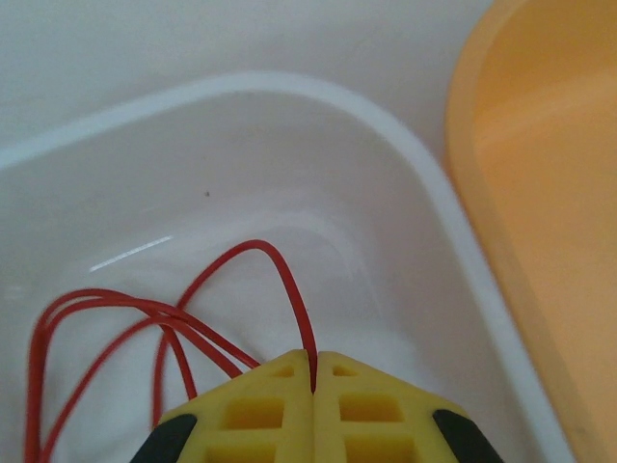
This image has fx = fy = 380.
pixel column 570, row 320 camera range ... 5 inches
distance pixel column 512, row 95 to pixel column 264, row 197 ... 4 inches
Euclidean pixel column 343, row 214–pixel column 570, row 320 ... 3 inches
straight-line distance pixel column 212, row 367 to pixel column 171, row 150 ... 3 inches
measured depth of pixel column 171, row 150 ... 4 inches
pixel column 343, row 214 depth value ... 5 inches
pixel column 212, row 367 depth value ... 5 inches
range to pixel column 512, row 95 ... 5 inches
